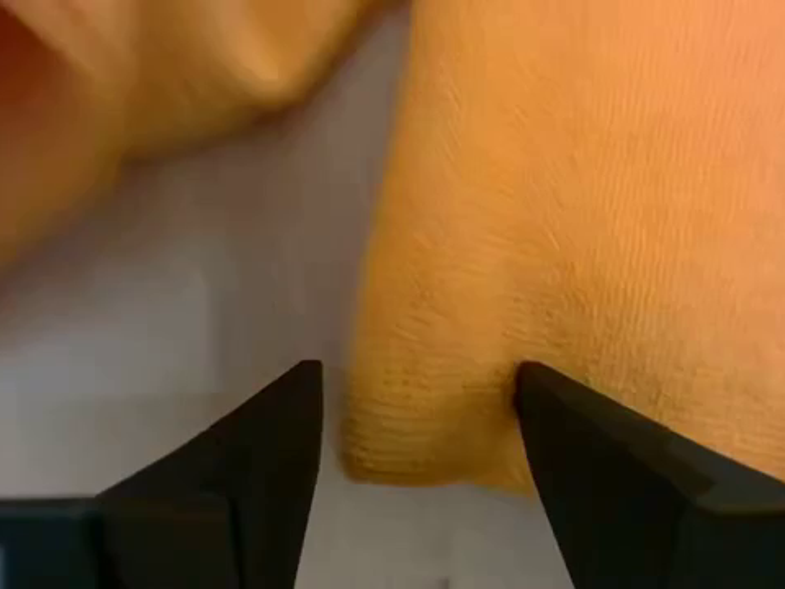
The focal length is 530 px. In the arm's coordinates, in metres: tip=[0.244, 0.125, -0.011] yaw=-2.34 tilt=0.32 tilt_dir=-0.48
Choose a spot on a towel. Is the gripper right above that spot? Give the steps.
Towel: pixel (638, 234)
Going straight down, the gripper lands at: (434, 385)
Gap right in the image ≈ 0.042 m
Gap up in the image ≈ 0.031 m
Image right, in the arm's axes = (cos(yaw), sin(yaw)) = (cos(-2.34), sin(-2.34)) = (-0.696, -0.718)
Image up, in the arm's axes = (-sin(yaw), cos(yaw)) = (0.718, -0.696)
Move = gap right × image right + gap up × image up = 0.042 × (-0.696, -0.718) + 0.031 × (0.718, -0.696) = (-0.007, -0.052) m
Goal = tip + move = (0.244, 0.125) + (-0.007, -0.052) = (0.237, 0.073) m
Distance to move = √((-0.007)² + (-0.052)²) = 0.052 m
Lined up (within 0.02 m)? 0.052 ≥ 0.02, so no
